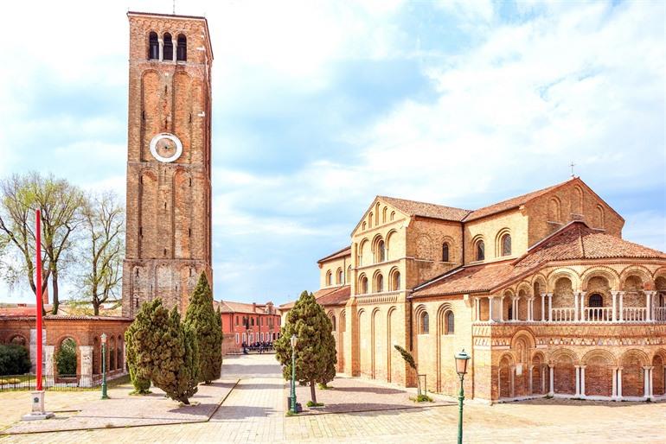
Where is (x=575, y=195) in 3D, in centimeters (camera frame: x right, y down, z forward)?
(1565, -170, 3162)

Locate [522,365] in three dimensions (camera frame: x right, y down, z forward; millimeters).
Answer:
(10331, 7836, 26672)

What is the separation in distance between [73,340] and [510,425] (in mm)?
27311

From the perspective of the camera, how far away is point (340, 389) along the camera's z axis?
30703 millimetres

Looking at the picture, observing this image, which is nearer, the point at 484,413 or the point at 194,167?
the point at 484,413

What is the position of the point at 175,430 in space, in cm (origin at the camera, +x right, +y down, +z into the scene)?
(-624, 826, 1939)

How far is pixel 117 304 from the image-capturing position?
4969 cm

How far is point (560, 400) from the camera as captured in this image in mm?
26344

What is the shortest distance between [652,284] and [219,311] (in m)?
27.4

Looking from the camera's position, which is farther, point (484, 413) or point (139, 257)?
point (139, 257)

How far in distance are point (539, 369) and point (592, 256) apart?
22.7 feet

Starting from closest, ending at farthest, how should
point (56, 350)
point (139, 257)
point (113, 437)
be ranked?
point (113, 437) → point (56, 350) → point (139, 257)

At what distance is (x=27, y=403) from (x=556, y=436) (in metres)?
24.9

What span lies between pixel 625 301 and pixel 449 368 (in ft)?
33.7

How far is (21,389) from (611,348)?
112 feet

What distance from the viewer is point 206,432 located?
1914 centimetres

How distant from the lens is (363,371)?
120 feet

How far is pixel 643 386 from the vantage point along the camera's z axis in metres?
25.8

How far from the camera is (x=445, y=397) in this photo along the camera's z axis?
90.1ft

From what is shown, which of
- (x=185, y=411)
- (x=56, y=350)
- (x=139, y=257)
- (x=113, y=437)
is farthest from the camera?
(x=139, y=257)

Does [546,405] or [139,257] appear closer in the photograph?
[546,405]

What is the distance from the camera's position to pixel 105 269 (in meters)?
45.4

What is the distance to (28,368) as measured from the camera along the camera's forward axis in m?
37.6
